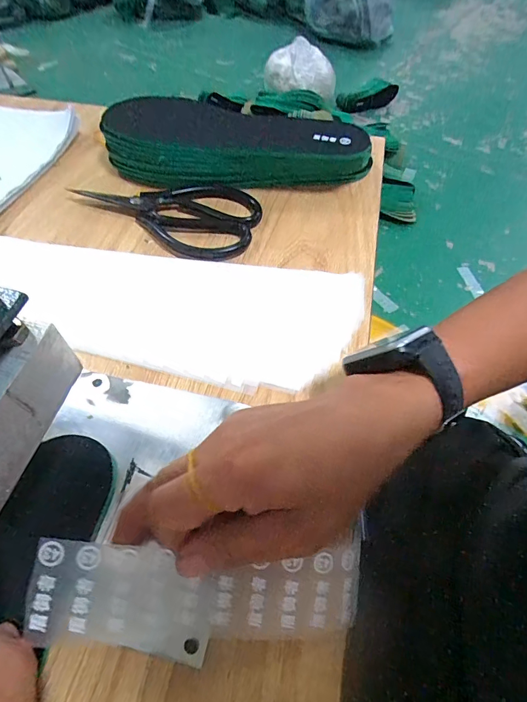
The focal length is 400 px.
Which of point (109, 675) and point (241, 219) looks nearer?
point (109, 675)

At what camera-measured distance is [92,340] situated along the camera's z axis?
0.355 m

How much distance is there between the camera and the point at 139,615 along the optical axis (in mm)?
179

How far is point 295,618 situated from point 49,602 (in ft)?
0.369

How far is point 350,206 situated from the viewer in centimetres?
40.8

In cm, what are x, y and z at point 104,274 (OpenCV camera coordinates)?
(-14.3, -6.9, 35.7)

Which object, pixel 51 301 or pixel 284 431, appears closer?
pixel 284 431

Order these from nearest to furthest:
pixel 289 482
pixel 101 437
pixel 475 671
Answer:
1. pixel 289 482
2. pixel 101 437
3. pixel 475 671

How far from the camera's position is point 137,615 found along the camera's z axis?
0.585ft

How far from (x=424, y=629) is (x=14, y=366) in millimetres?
389

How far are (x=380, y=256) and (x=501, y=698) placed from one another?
1.407 meters

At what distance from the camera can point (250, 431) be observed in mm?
181

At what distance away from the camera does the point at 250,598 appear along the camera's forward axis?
194mm

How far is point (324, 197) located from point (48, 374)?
32.8 cm

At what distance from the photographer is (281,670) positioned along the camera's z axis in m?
0.192

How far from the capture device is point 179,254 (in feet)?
1.152

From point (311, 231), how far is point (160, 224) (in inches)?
5.70

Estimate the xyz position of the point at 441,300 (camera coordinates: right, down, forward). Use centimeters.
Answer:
(63.8, -18.2, 142.3)

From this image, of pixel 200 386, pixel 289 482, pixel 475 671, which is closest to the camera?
pixel 289 482

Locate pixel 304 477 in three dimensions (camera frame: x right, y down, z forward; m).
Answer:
(0.017, 0.053, 0.166)

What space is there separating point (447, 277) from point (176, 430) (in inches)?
59.68

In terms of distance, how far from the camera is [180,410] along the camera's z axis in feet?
0.887

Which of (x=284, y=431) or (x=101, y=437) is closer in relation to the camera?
(x=284, y=431)
